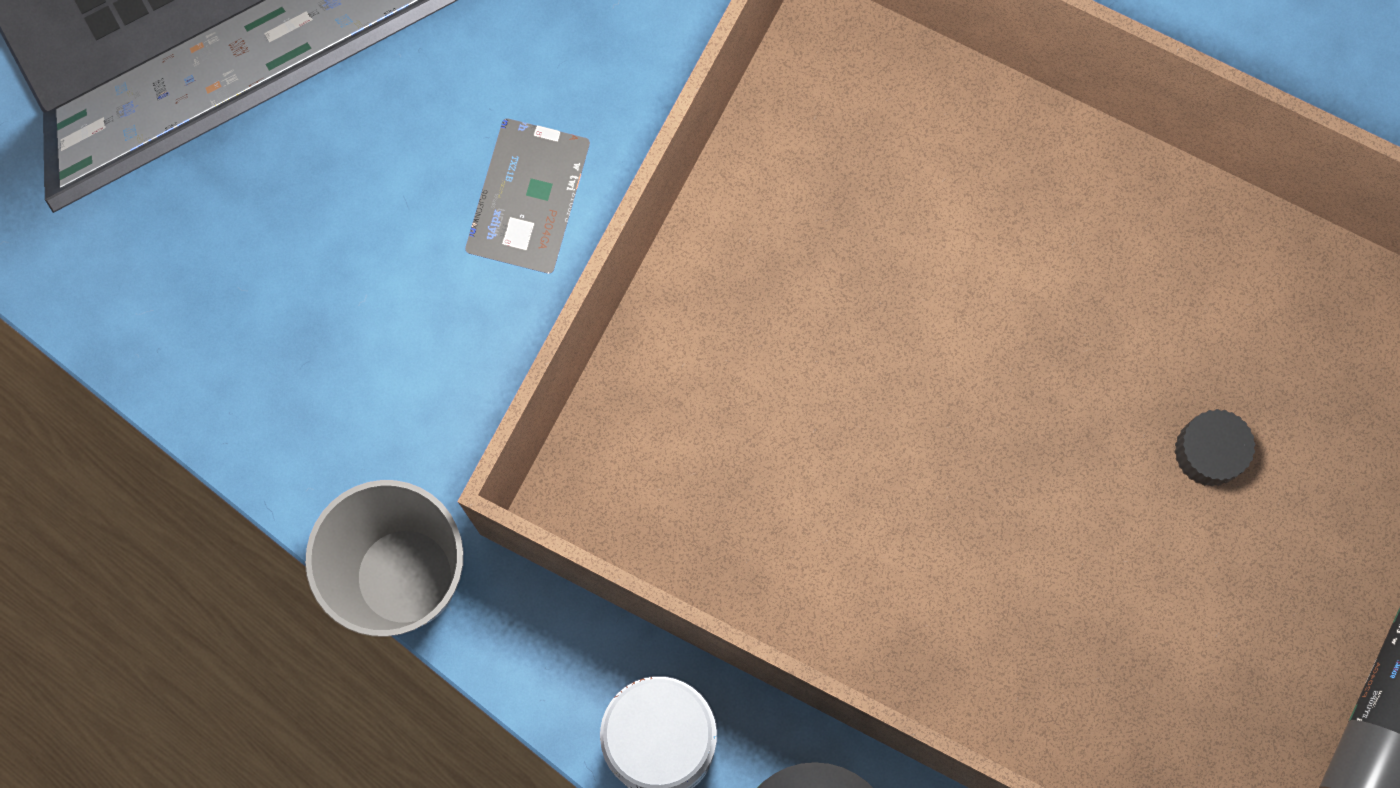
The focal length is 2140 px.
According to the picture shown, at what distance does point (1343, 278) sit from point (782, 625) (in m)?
0.39

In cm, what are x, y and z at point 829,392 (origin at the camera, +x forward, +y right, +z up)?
(123.4, 7.5, 0.1)

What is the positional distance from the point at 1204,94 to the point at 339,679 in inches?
48.61

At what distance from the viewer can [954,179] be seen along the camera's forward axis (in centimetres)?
126.1

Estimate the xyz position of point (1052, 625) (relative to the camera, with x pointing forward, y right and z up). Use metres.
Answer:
(1.207, 0.199, -0.131)

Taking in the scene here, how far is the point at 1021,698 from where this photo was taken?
1.20m

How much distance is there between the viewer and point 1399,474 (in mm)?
1225

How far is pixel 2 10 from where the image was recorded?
1272 millimetres

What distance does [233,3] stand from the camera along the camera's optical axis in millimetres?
1273

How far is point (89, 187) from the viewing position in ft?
3.49

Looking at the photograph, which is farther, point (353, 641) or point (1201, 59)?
point (353, 641)

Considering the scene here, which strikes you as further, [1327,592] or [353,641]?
[353,641]

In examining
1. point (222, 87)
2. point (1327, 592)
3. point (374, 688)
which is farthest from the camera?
point (374, 688)

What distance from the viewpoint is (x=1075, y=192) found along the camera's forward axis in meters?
1.26

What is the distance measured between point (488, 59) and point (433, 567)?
30.7cm

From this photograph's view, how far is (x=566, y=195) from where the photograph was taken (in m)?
1.26

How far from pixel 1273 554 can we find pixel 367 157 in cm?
57.5

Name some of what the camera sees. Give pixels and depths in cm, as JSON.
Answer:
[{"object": "cap", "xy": [1214, 447], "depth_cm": 120.5}, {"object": "cup", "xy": [384, 558], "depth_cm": 121.3}]
